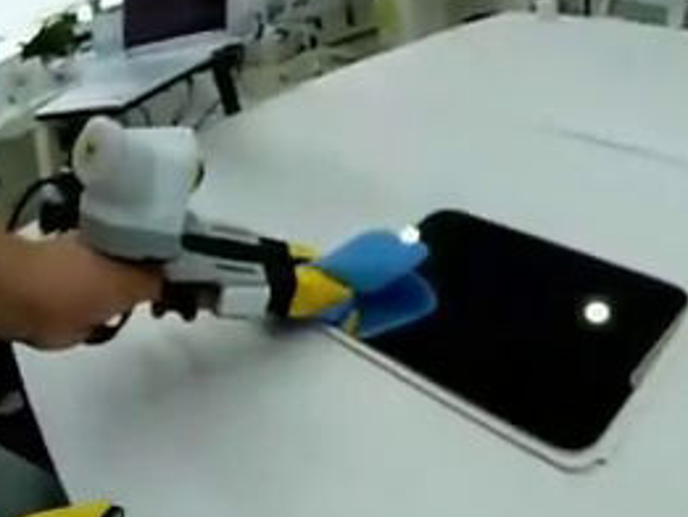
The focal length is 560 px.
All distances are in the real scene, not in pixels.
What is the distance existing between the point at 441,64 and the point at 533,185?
48.7cm

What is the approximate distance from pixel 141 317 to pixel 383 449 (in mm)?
259

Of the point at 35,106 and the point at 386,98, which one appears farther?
the point at 35,106

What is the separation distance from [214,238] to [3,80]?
2.44 meters

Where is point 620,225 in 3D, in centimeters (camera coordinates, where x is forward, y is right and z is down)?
(40.1, 21.7, -2.7)

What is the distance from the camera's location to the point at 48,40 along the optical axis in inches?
93.43

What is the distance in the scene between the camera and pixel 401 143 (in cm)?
62.5

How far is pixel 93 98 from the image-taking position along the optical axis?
2.715ft

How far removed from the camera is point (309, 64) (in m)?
4.01

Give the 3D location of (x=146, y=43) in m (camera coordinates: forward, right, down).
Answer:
(0.984, -0.395, -0.415)

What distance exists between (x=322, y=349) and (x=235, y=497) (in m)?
0.12

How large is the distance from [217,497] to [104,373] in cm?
16.8

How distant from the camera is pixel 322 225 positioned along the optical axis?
0.51 m

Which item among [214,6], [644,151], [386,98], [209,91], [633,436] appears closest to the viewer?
[633,436]

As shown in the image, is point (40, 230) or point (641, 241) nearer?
point (641, 241)

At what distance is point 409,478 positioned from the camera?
0.874ft

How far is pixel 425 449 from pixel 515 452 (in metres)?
0.05

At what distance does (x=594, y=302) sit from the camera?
0.33 m

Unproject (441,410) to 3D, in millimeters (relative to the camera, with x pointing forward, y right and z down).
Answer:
(299, 53, 85)

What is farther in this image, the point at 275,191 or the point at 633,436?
the point at 275,191

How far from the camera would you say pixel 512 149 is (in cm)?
55.5

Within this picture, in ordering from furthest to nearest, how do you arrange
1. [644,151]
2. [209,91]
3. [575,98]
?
1. [209,91]
2. [575,98]
3. [644,151]

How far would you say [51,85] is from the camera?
6.295 ft
